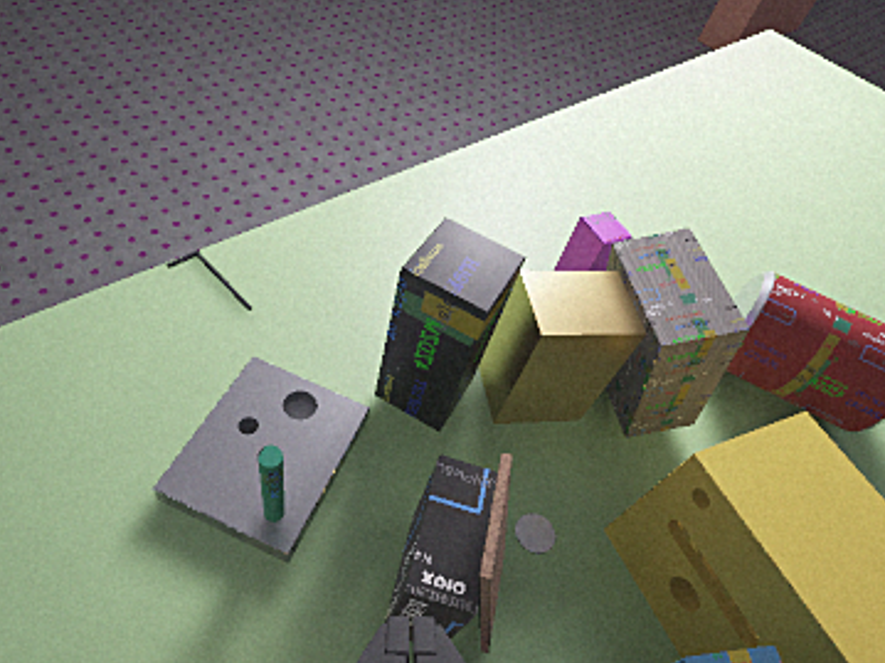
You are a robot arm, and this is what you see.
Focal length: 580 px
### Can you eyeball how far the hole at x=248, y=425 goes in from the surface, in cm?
1

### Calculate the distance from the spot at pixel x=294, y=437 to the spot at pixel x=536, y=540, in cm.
15

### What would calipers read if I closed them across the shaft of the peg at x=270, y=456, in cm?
1

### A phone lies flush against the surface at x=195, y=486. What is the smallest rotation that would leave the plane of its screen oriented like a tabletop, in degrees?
0

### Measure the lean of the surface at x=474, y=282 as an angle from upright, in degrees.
90

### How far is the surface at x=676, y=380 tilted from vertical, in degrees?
0

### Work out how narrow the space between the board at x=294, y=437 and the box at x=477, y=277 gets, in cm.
2

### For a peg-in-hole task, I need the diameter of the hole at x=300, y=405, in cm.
2

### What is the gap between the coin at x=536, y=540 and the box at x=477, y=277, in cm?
7

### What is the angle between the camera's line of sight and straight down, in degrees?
42

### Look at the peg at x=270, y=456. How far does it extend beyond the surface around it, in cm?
7

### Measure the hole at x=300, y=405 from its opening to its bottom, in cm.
1

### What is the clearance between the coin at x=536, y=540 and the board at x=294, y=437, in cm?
11

